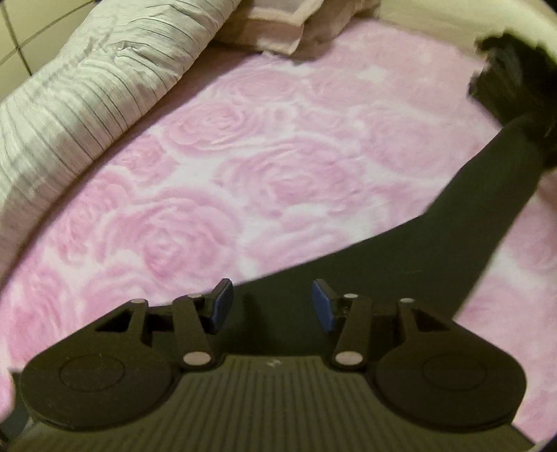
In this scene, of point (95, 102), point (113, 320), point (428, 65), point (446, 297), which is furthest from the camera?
point (428, 65)

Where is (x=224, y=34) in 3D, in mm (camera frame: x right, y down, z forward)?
(-102, -366, 378)

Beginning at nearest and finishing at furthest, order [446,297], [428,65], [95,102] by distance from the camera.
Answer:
[446,297], [95,102], [428,65]

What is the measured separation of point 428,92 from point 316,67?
0.191 m

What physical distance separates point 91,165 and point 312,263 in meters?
0.309

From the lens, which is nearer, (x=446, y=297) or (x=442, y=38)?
(x=446, y=297)

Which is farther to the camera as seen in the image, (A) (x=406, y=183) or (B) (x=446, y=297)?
(A) (x=406, y=183)

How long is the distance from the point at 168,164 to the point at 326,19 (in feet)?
1.410

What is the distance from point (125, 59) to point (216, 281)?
305mm

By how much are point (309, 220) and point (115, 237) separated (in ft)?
0.624

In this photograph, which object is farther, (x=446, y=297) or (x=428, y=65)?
(x=428, y=65)

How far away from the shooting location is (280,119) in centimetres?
29.5

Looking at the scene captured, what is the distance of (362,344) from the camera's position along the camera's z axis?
0.068 m

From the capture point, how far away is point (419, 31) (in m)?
0.483

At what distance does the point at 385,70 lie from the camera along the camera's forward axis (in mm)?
368

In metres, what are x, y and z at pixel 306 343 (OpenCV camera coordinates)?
(0.018, 0.076, 0.164)

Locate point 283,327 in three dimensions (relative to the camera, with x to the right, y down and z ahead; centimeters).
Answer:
(0.3, 6.7, 17.2)

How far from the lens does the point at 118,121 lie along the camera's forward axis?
0.861ft

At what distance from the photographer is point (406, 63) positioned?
38.8 cm

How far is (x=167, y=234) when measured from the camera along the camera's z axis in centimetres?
22.4

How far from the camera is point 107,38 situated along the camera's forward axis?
0.239m

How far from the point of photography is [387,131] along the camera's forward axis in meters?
0.284

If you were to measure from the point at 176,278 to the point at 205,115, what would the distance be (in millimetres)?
214
